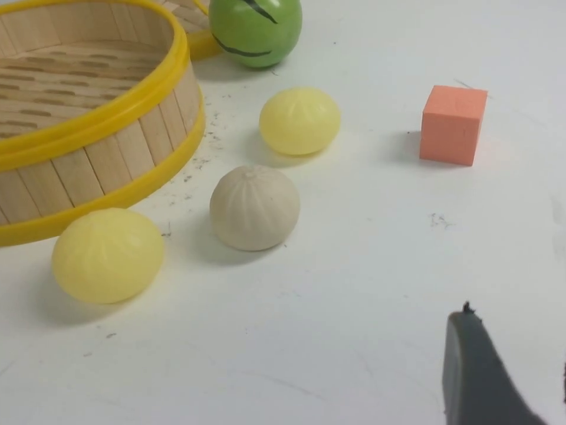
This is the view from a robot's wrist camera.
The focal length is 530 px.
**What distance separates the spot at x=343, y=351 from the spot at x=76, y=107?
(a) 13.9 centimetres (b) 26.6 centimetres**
b

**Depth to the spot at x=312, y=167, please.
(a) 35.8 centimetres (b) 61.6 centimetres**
a

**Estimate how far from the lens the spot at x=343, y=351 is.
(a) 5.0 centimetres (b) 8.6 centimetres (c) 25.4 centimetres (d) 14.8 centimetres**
c

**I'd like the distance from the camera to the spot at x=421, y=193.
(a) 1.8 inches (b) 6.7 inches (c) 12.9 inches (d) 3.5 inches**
c

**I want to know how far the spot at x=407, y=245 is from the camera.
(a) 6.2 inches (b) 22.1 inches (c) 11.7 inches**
c

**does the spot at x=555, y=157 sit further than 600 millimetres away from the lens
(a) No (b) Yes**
a

